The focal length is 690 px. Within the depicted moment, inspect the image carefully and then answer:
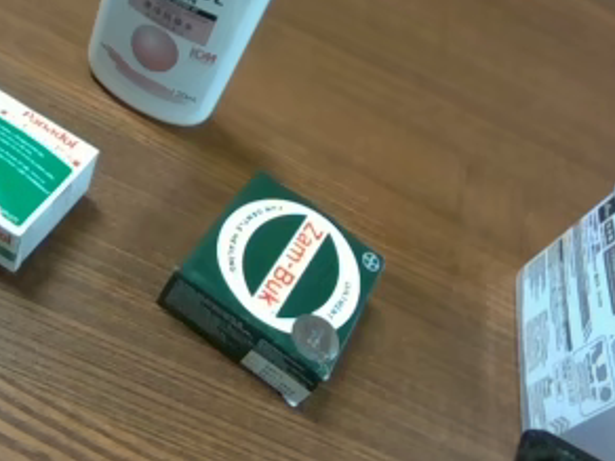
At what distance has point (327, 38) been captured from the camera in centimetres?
40.0

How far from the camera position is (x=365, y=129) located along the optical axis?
1.192ft

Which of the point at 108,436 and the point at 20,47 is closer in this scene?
the point at 108,436

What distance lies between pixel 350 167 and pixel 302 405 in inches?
5.21

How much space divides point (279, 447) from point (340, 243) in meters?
0.078

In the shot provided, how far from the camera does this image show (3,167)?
0.214 meters

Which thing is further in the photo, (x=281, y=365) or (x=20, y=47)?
(x=20, y=47)

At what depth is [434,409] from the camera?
0.908 feet

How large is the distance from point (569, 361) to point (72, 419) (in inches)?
7.07

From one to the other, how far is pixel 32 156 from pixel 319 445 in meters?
0.141

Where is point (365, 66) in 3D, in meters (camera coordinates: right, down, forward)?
(0.031, -0.093, 0.399)

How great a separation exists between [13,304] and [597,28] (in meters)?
0.505

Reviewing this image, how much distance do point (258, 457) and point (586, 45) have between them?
0.436m

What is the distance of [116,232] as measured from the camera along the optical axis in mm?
255

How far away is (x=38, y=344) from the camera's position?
0.215 meters

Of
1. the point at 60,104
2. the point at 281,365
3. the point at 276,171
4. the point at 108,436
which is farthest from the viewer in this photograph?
the point at 276,171

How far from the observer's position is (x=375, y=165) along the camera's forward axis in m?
0.350

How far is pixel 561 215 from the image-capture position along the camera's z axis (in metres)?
0.395

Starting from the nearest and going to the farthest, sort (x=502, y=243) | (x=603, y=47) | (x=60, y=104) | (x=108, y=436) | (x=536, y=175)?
(x=108, y=436)
(x=60, y=104)
(x=502, y=243)
(x=536, y=175)
(x=603, y=47)

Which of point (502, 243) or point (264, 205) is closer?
point (264, 205)

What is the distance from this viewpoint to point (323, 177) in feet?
1.071

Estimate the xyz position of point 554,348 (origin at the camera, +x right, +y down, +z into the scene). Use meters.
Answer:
(0.094, 0.046, 0.286)

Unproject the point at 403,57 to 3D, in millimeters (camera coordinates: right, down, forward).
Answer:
(55, -103, 423)
